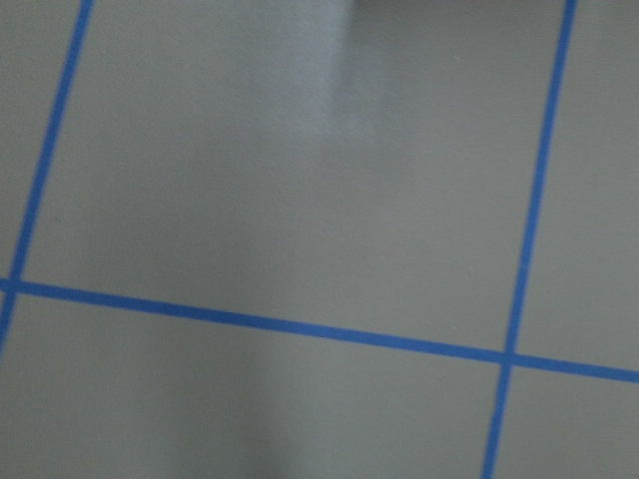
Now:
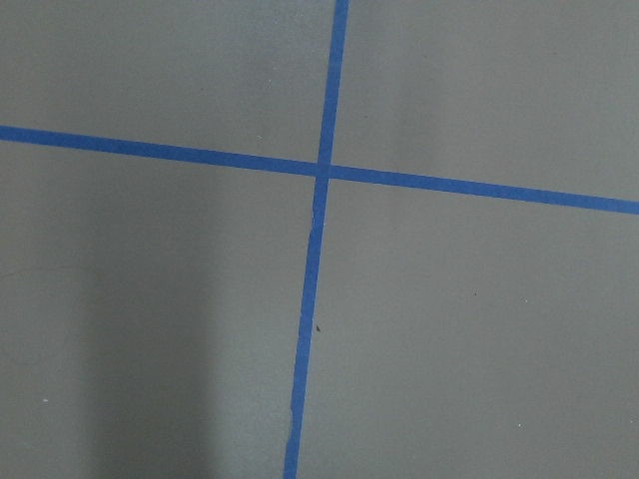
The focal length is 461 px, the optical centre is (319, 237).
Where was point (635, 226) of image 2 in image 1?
out of view
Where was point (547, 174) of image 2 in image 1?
out of view
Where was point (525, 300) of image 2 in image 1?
out of view
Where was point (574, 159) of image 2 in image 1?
out of view
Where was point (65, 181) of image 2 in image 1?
[300, 372]
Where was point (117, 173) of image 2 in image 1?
[346, 365]
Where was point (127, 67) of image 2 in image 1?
[360, 271]
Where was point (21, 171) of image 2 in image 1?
[263, 362]
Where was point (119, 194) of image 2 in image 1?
[347, 384]
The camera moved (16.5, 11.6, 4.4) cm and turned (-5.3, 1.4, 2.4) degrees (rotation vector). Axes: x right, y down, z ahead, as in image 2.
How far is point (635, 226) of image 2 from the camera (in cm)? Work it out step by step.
Same point in image 1: out of view, so can't triangulate
Estimated depth ~ 37.9 cm
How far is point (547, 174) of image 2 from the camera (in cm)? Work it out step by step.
Same point in image 1: out of view, so can't triangulate
Estimated depth ~ 36.9 cm
